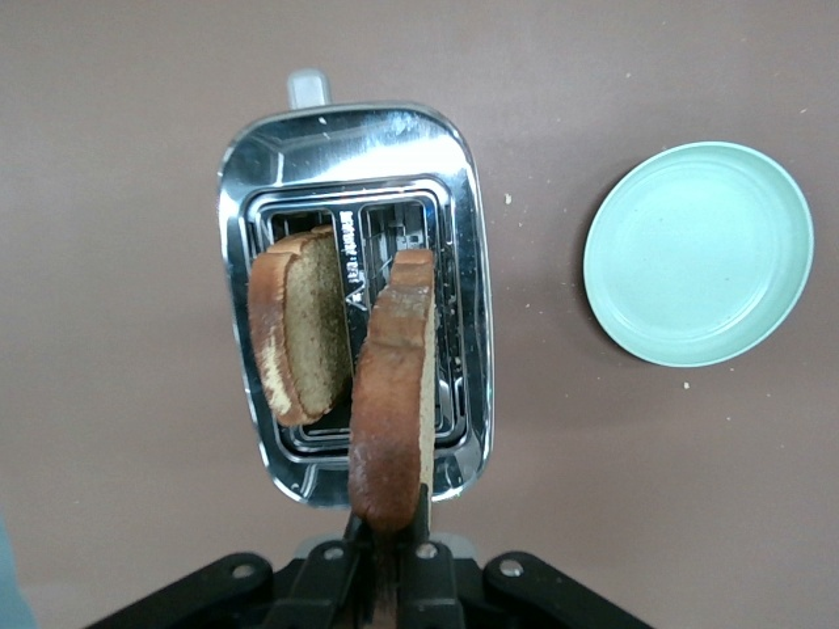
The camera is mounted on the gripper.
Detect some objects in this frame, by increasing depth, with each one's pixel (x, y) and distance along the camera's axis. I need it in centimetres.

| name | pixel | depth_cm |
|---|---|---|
| silver toaster | [388, 178] | 27.9 |
| mint green plate | [700, 252] | 46.0 |

